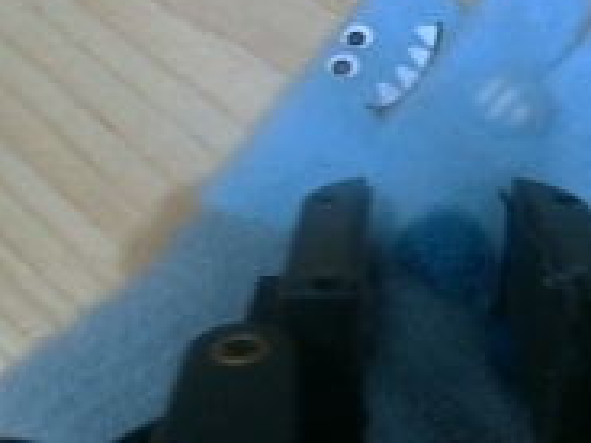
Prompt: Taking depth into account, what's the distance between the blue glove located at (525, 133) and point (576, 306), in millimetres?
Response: 41 millimetres

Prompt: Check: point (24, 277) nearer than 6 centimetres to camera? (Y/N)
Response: N

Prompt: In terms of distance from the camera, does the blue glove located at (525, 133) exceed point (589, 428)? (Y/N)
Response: Y

